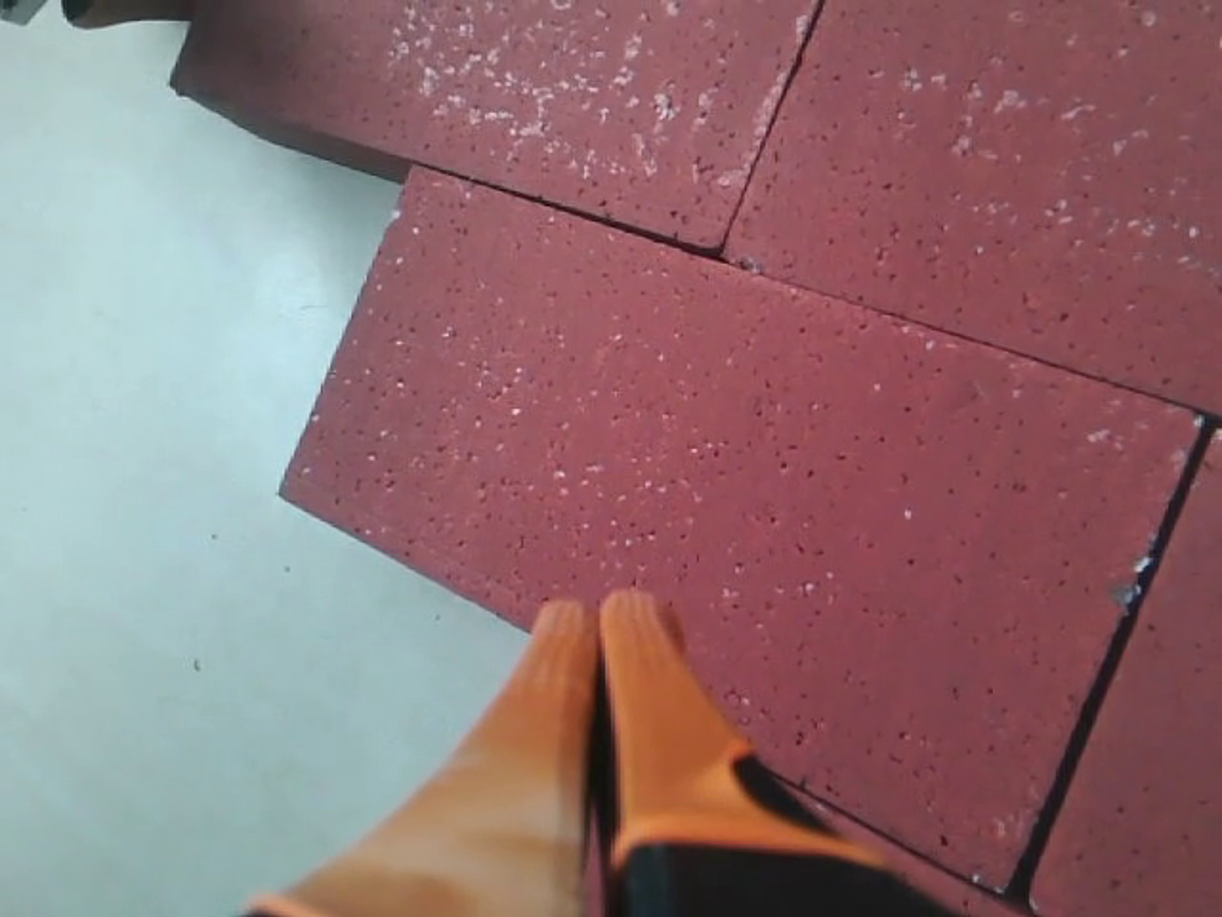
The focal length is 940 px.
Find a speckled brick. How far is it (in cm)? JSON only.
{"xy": [892, 520], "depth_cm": 24.0}
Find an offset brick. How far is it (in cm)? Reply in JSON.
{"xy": [625, 109], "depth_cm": 29.1}
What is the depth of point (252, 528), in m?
0.379
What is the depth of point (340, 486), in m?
0.306
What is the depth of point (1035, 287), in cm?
23.6
